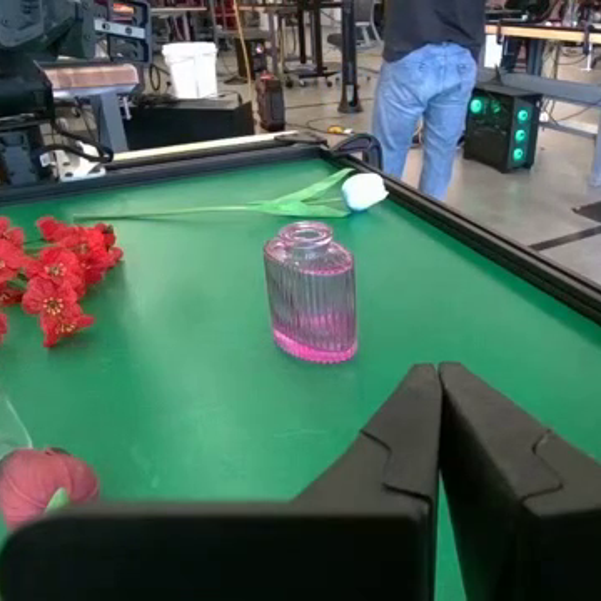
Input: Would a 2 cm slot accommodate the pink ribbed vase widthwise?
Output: no
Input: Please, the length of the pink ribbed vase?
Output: around 9.3 cm
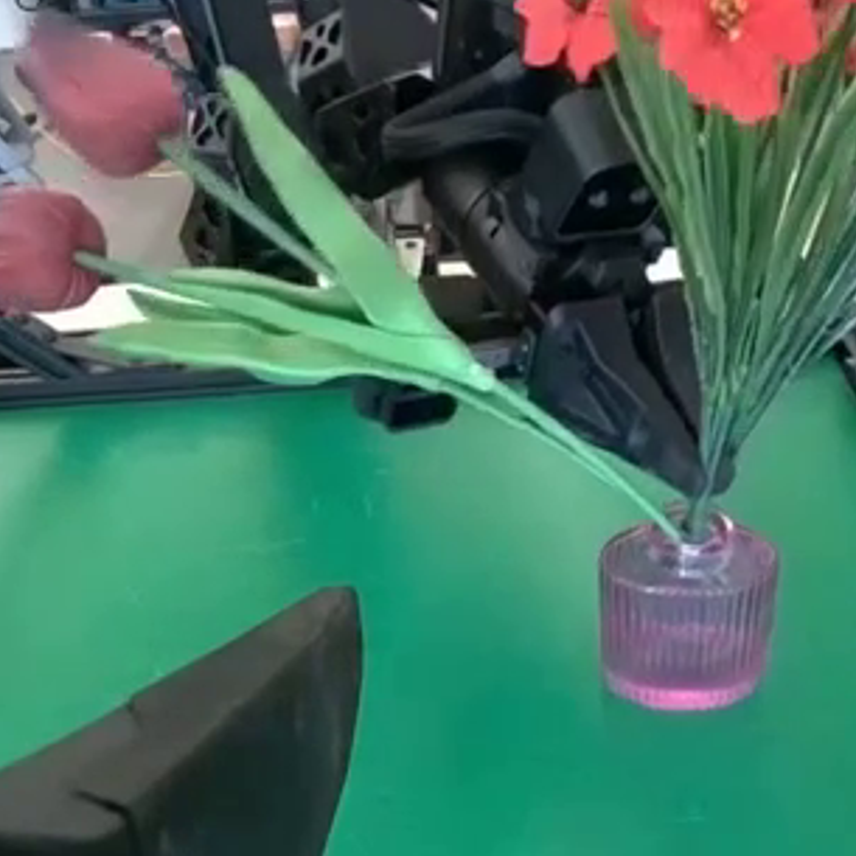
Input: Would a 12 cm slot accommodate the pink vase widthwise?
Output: yes
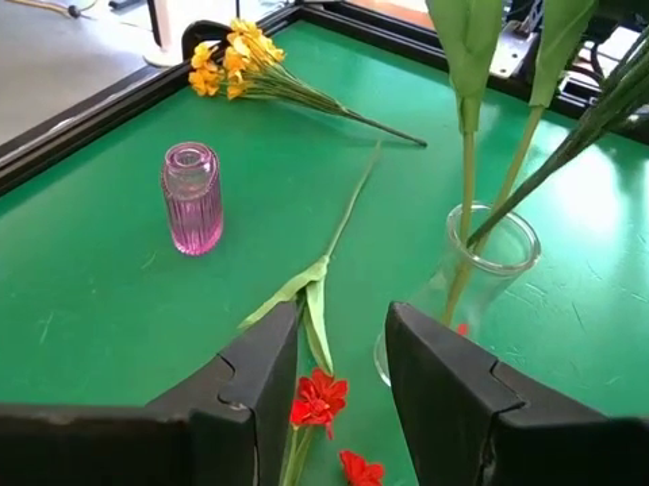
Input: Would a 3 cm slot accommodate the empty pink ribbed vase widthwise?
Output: no
